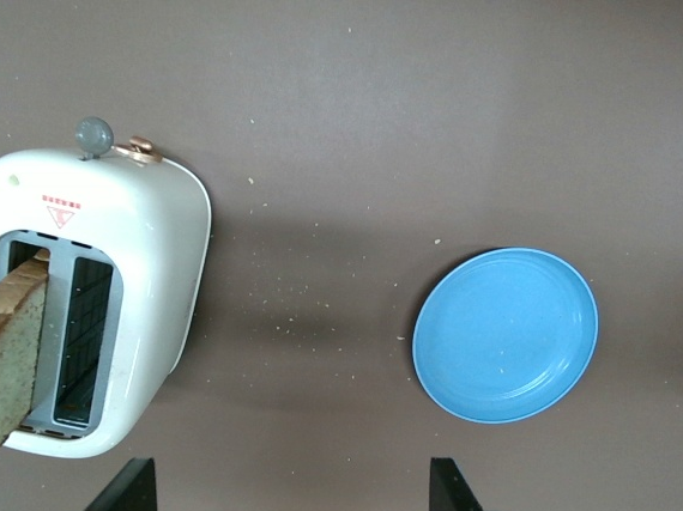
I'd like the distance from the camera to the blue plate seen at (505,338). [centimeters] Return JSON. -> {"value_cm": 51}
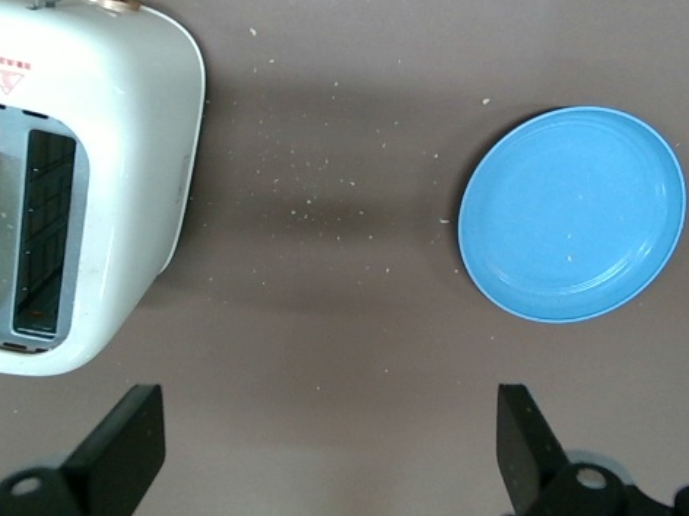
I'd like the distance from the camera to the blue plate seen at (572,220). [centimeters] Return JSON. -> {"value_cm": 50}
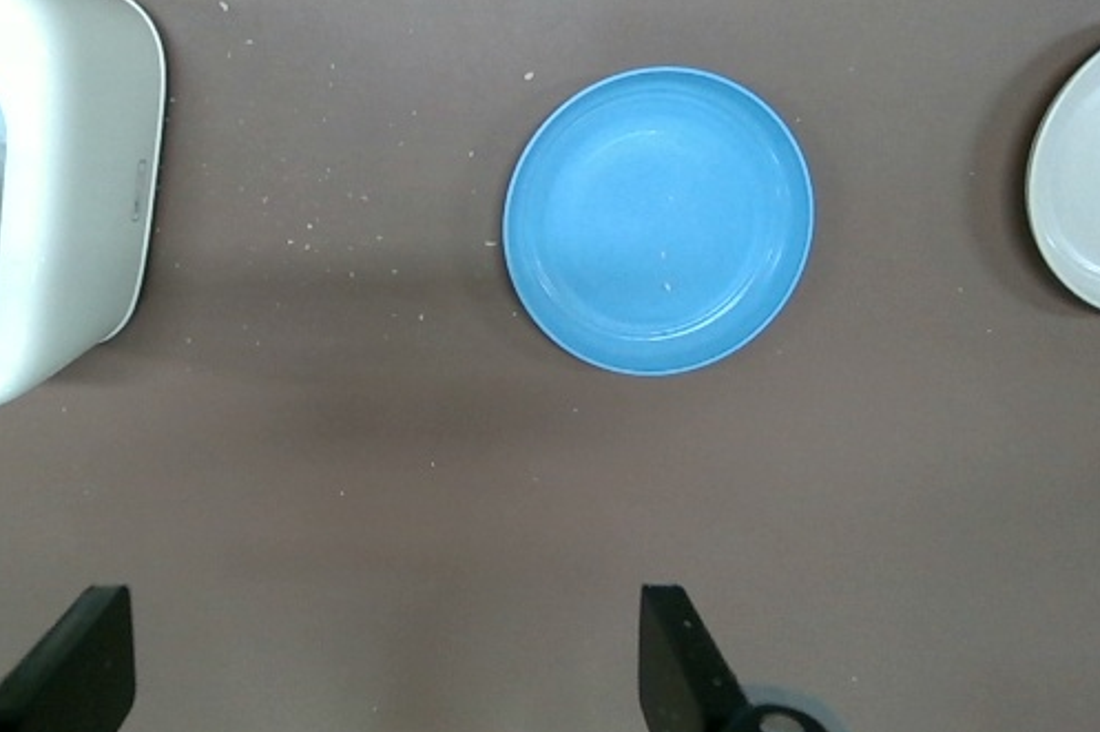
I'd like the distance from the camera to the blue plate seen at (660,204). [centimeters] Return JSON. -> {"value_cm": 56}
